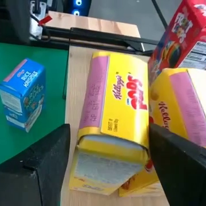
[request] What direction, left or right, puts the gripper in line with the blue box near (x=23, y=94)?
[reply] Left
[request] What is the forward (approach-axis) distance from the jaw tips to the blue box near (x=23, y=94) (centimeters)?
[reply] 16.0 centimeters
